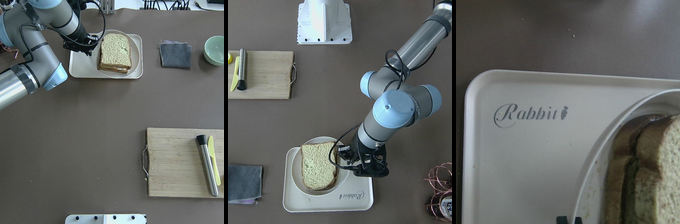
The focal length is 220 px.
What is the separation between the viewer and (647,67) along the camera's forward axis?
330mm

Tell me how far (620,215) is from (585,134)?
5.10 inches

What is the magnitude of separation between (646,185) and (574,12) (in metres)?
0.25

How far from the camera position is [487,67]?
9.78 inches

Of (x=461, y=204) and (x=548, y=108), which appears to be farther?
(x=548, y=108)

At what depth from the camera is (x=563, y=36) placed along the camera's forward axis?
291 mm

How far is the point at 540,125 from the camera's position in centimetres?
25.9

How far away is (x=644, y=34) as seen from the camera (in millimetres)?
341

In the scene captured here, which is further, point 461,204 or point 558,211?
point 558,211

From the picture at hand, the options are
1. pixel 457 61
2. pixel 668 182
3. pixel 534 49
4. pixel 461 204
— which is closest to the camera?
pixel 668 182

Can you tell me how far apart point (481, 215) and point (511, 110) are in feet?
0.39

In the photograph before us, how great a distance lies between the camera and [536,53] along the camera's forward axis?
27.2cm

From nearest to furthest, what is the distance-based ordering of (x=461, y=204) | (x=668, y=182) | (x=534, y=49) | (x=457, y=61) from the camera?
1. (x=668, y=182)
2. (x=461, y=204)
3. (x=457, y=61)
4. (x=534, y=49)

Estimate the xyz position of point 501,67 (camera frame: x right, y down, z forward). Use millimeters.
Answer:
(-79, -53, 254)

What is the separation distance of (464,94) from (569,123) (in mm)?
127

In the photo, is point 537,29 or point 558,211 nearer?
point 558,211

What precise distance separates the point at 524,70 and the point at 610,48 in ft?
0.43

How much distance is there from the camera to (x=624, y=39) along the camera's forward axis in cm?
32.7

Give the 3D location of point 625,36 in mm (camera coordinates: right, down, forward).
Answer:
(84, -112, 329)

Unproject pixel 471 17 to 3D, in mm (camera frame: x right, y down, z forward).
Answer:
(-115, -113, 252)

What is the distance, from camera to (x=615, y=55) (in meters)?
0.31

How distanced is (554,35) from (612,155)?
0.18 meters

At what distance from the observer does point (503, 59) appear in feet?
0.84
